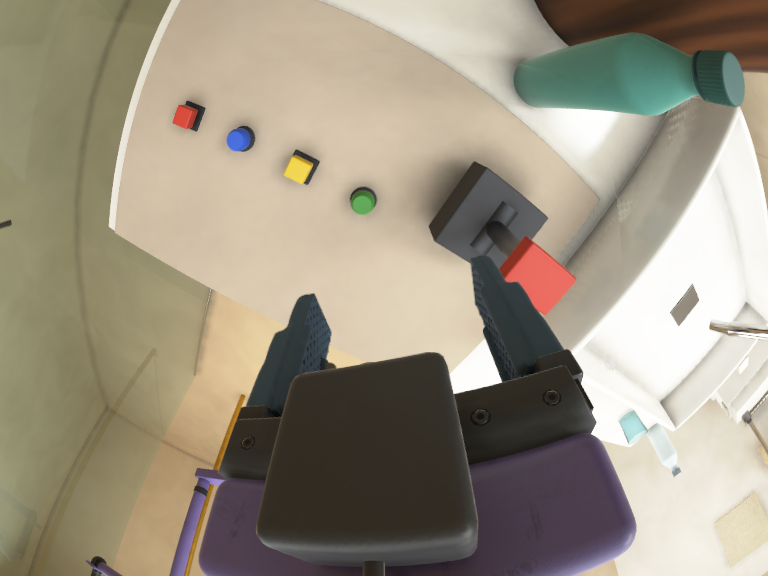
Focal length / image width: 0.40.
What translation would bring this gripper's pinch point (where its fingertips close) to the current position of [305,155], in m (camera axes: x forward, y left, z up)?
(0.147, 0.093, 0.151)

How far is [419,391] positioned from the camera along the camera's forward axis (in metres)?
0.047

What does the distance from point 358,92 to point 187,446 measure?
3454 millimetres

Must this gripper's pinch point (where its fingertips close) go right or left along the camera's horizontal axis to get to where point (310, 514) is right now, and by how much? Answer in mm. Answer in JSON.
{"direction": "left", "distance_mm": 16}

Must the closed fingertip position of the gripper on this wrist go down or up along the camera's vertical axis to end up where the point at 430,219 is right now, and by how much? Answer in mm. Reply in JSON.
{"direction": "up", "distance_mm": 85}

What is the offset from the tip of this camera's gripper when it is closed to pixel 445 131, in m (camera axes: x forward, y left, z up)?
(0.135, -0.060, 0.174)

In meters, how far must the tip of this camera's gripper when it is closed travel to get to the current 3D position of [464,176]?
0.200

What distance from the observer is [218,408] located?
1948mm

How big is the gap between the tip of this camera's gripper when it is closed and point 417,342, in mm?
300

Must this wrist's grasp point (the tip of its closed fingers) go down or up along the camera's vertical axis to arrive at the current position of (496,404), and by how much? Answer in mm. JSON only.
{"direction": "down", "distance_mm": 22}

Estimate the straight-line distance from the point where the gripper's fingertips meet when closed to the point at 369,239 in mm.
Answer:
213

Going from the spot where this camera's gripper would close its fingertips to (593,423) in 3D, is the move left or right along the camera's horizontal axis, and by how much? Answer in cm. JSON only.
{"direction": "right", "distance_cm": 3.9}

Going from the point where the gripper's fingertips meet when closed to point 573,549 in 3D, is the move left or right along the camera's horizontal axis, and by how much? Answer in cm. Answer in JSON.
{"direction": "right", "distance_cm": 2.6}

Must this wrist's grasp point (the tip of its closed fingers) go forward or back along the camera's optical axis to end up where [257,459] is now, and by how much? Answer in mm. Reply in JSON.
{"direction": "back", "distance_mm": 93}

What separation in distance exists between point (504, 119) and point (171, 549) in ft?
11.849

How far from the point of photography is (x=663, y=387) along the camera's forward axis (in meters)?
0.554

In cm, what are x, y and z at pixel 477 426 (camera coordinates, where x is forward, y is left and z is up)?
(6.1, -2.1, -3.1)

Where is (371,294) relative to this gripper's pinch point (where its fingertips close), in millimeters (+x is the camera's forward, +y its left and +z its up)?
(243, 23, -4)

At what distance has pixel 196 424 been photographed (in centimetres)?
211.4

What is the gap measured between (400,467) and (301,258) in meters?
0.358
